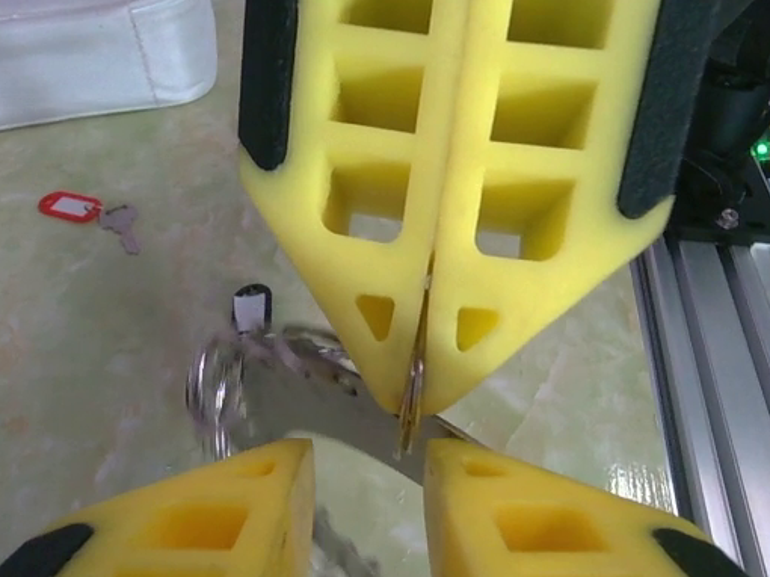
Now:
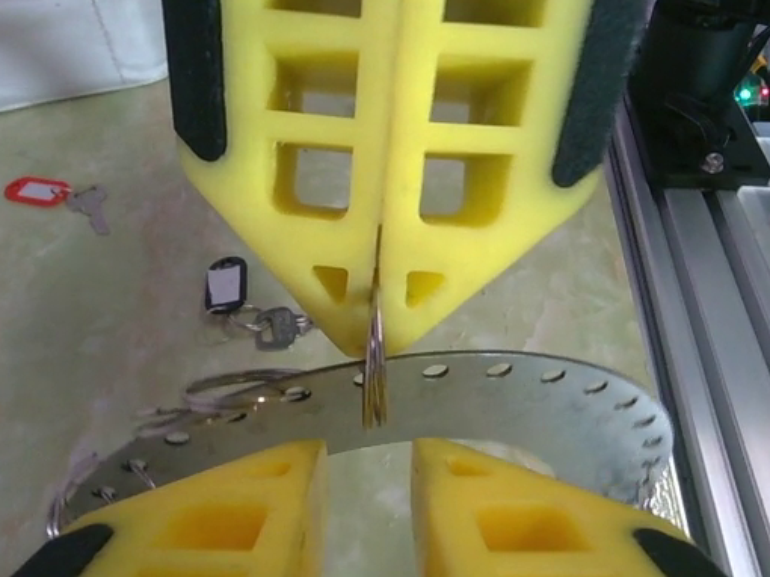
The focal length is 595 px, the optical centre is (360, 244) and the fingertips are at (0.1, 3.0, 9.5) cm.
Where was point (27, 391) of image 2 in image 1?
[56, 406]
